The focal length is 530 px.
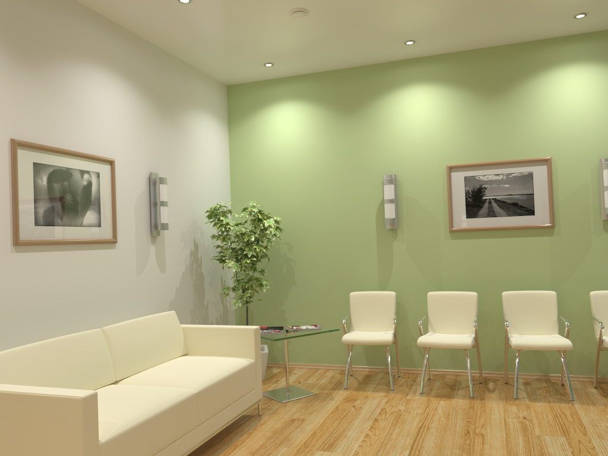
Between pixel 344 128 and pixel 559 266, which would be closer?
pixel 559 266

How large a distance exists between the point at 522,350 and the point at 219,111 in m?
4.18

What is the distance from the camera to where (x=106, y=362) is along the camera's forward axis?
3637 millimetres

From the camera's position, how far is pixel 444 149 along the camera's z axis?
18.2 ft

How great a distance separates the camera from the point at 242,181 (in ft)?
20.7

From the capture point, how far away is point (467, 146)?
5473mm

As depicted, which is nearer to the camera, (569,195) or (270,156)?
(569,195)

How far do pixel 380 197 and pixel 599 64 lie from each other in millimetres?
2445

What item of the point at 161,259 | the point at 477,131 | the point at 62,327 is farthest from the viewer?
the point at 477,131

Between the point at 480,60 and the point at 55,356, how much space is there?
4710mm

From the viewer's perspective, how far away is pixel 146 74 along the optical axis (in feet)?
16.0

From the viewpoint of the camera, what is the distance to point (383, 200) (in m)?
5.76

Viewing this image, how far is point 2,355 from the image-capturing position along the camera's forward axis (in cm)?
297

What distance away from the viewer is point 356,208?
585 centimetres

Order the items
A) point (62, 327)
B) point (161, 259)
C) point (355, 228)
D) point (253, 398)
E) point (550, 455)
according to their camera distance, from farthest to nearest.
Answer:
point (355, 228)
point (161, 259)
point (253, 398)
point (62, 327)
point (550, 455)

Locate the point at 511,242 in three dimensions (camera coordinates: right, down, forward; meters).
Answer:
(2.08, 0.14, 5.32)

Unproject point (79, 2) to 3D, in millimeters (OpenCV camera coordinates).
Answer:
(-1734, -1744, 4100)

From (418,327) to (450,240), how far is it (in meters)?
0.97

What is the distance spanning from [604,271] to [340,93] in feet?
10.6

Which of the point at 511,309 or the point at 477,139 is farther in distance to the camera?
the point at 477,139

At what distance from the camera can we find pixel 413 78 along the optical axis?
5661 mm

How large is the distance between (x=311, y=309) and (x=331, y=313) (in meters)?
0.24

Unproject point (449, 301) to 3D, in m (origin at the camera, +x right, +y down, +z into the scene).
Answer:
(1.46, 0.73, 5.31)
